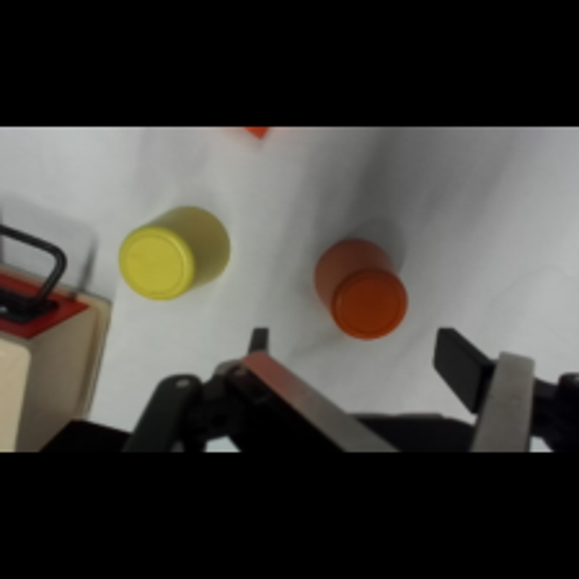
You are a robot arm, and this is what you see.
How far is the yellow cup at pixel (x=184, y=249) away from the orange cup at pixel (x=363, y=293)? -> 13 centimeters
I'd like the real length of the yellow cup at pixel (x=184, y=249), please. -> 9 centimeters
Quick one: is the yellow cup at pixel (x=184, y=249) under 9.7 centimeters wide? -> Yes
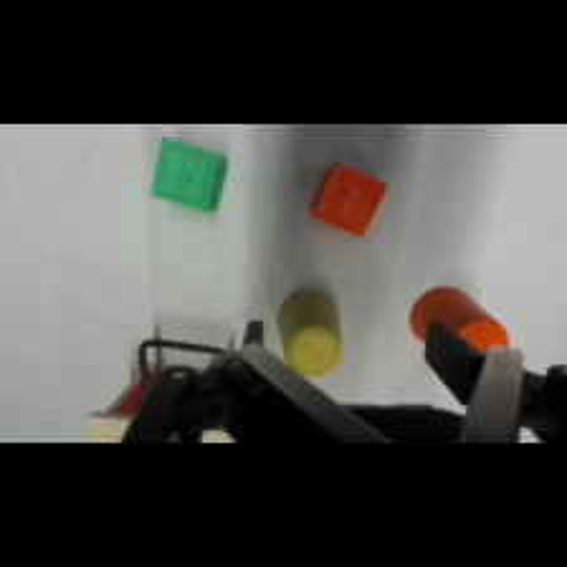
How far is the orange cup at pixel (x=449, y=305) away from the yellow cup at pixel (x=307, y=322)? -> 16 centimeters
